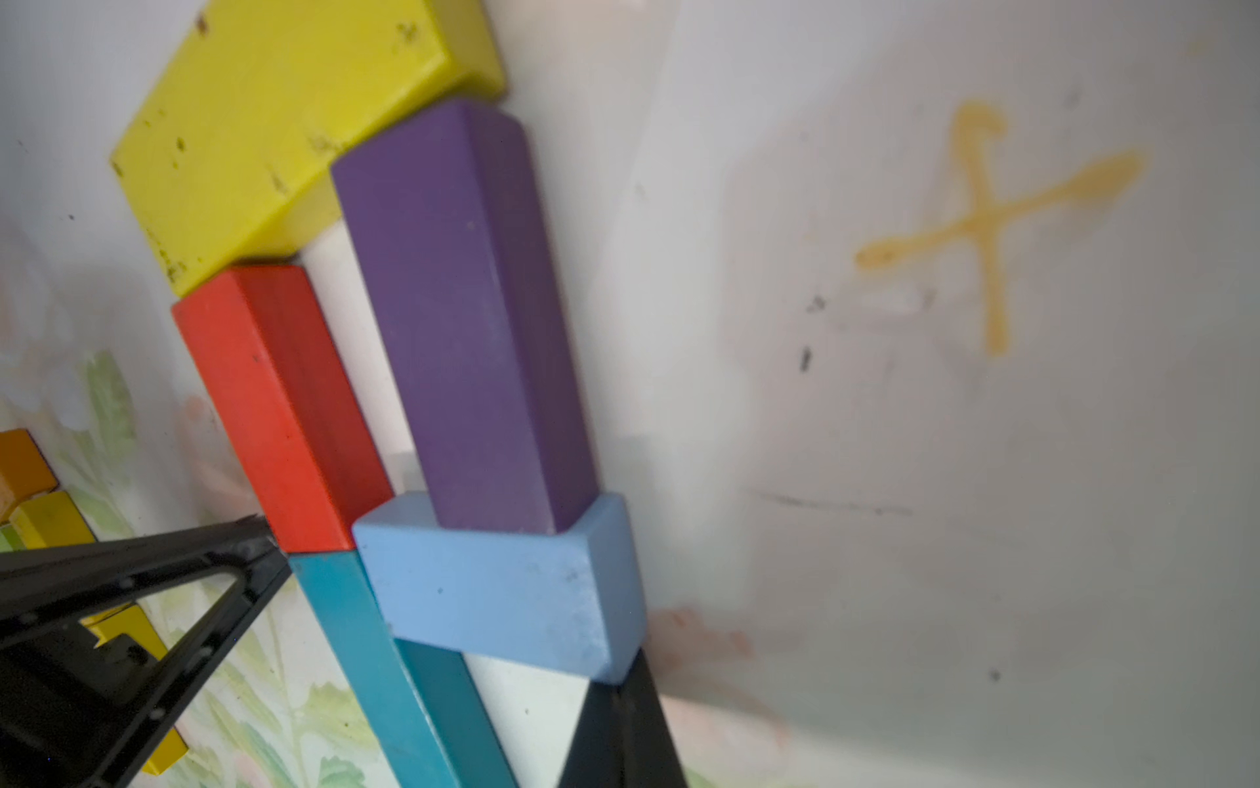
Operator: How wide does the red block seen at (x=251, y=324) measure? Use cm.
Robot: 3.2 cm.
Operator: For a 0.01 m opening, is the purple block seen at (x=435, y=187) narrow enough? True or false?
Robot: False.
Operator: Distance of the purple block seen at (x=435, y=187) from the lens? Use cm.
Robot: 6.3 cm.
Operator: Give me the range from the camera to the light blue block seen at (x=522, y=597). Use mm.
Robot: 80 mm.
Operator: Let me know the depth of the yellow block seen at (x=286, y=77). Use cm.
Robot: 6.9 cm.
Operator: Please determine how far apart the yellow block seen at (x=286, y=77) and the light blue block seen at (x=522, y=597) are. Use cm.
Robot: 8.8 cm.
